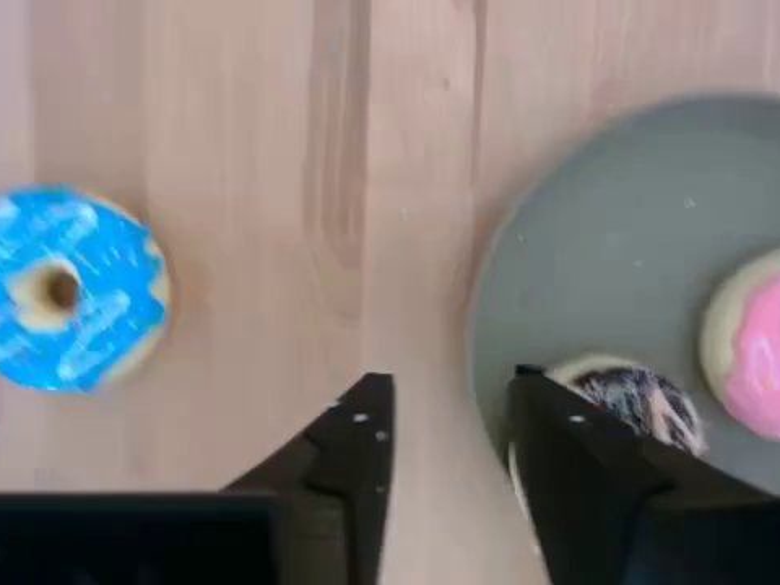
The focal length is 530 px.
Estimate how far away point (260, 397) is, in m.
0.239
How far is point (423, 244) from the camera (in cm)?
23.0
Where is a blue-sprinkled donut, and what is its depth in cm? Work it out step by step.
Location: (49, 236)
Edge pixels: (16, 380), (98, 200)
Span in pixels = √((98 − 16)² + (380 − 200)²) = 198 px
Physical span ≈ 7.9 cm
Depth = focal length × physical span ÷ span in pixels = 530 × 7.9 ÷ 198 = 21.1 cm
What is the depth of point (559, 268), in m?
0.227
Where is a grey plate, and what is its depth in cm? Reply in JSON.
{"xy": [725, 177], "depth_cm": 22.3}
